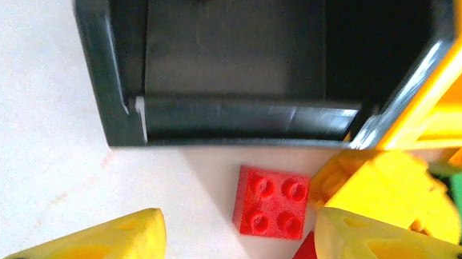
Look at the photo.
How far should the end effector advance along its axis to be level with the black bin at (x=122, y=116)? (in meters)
0.032 meters.
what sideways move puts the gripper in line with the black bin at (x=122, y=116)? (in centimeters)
My estimate is 4.3 centimeters left.
